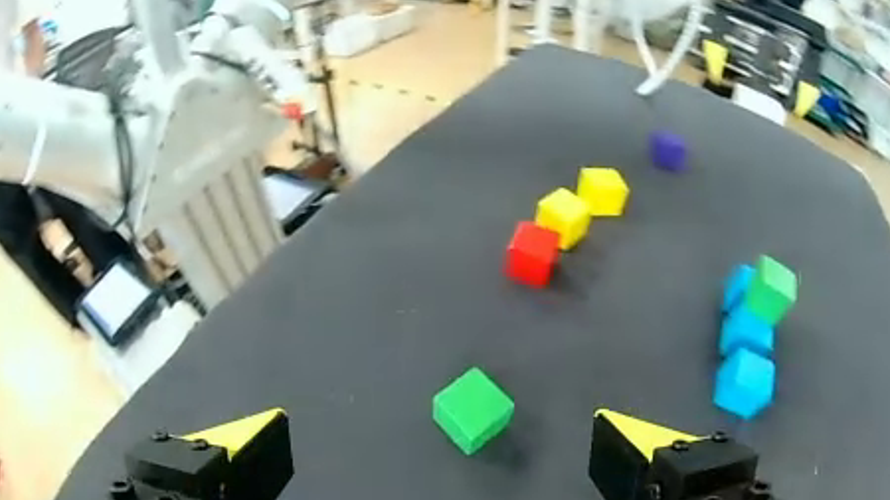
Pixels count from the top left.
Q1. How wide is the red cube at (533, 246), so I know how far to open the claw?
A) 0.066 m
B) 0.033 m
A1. B

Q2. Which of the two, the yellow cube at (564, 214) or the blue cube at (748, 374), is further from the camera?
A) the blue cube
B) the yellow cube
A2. B

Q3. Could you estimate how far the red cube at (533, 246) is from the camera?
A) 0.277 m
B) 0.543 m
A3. A

